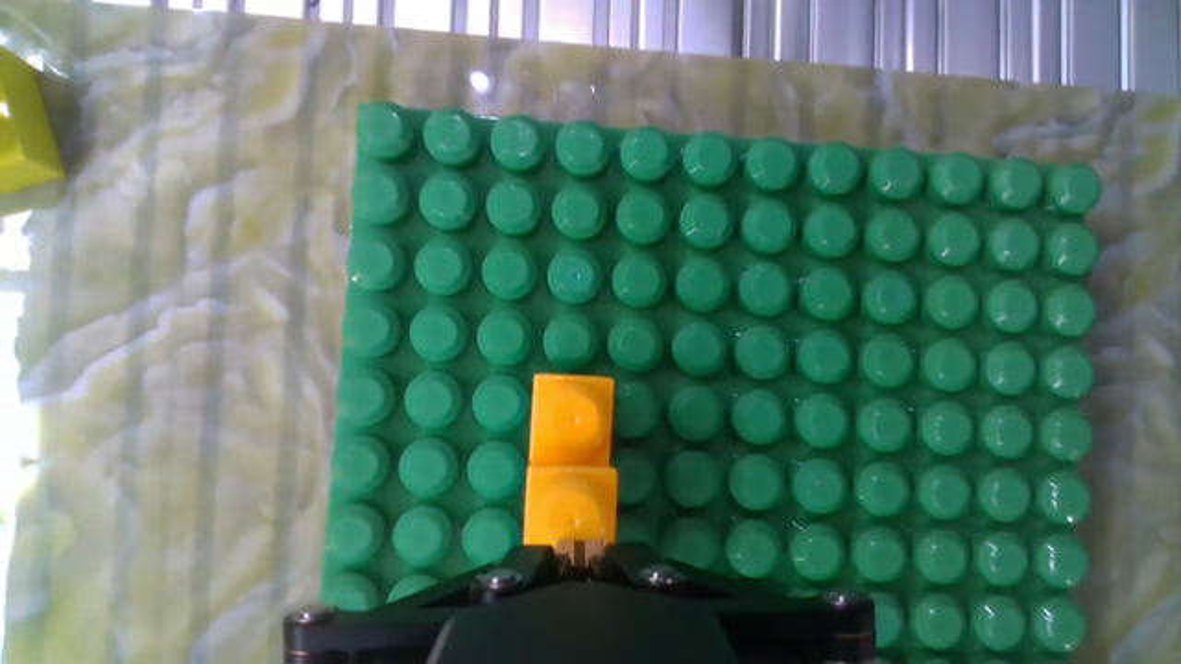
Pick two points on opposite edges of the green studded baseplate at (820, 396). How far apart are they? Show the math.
Physical size ≈ 37.2 cm
Edges: (343, 355), (1082, 420)
Size in the image = √((1082 - 343)² + (420 - 355)²) = 742 px
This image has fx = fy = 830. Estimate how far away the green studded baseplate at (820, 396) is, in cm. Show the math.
Distance = focal length · physical size / size in the image = 830 · 37.2 / 742 = 41.6 cm
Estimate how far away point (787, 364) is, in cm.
41.6
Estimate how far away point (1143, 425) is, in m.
0.495
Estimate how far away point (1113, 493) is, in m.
0.490
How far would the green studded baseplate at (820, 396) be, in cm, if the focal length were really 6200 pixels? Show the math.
Distance = focal length · physical size / size in the image = 6200 · 37.2 / 742 = 310.8 cm
